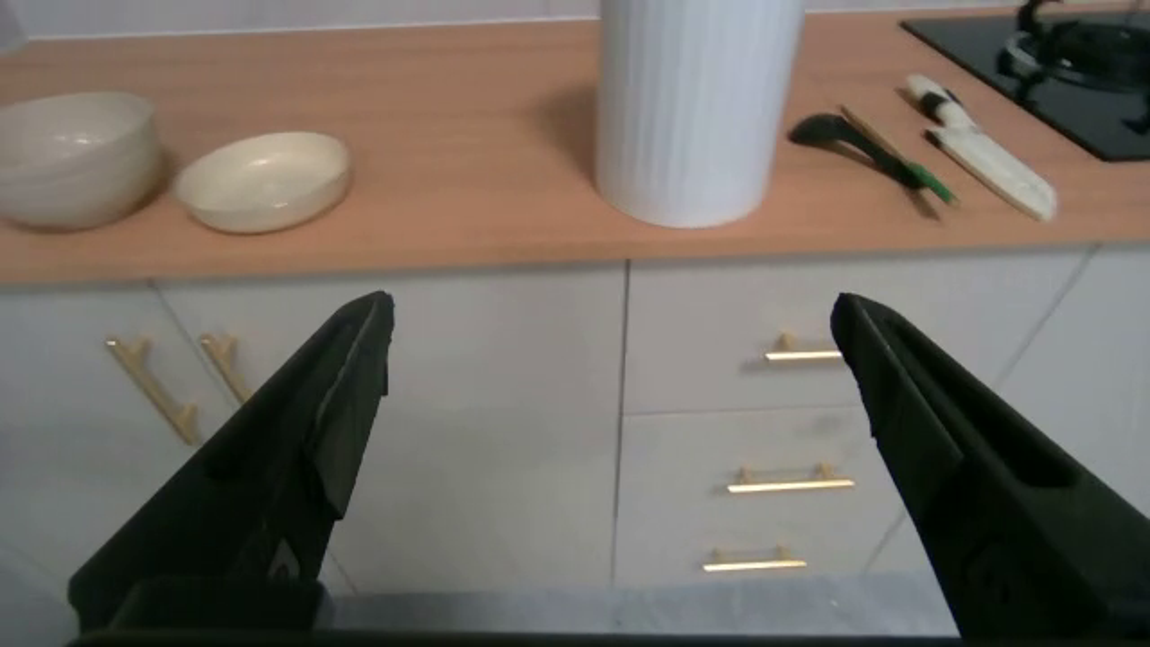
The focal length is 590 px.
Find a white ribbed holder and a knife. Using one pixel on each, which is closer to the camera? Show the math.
White ribbed holder: at (699, 99), depth ≈ 34.1 cm
Knife: at (978, 153), depth ≈ 45.8 cm
Comparison: 34.1 < 45.8
Answer: white ribbed holder
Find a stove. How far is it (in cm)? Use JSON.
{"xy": [1059, 53], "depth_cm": 60.0}
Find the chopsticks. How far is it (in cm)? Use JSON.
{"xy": [928, 180], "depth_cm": 42.2}
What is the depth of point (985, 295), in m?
0.46
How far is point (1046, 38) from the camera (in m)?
0.62
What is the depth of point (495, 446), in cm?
57.6
